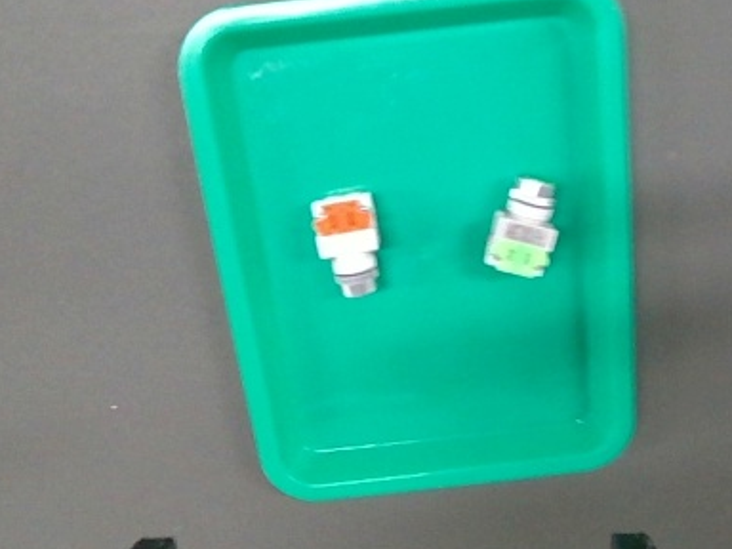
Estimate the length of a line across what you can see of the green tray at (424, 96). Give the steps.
True span ≈ 26.3 cm
Opposite edges: (218, 260), (629, 214)
Span in the image = √((629 - 218)² + (260 - 214)²) = 414 px
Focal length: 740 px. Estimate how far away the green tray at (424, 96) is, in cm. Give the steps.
Distance = focal length · true span / span in the image = 740 · 26.3 / 414 = 47.0 cm
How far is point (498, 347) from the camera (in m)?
0.53
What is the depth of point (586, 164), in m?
0.48
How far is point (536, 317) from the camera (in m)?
0.52
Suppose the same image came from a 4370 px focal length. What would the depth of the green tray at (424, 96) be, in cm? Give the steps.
Distance = focal length · true span / span in the image = 4370 · 26.3 / 414 = 277.6 cm
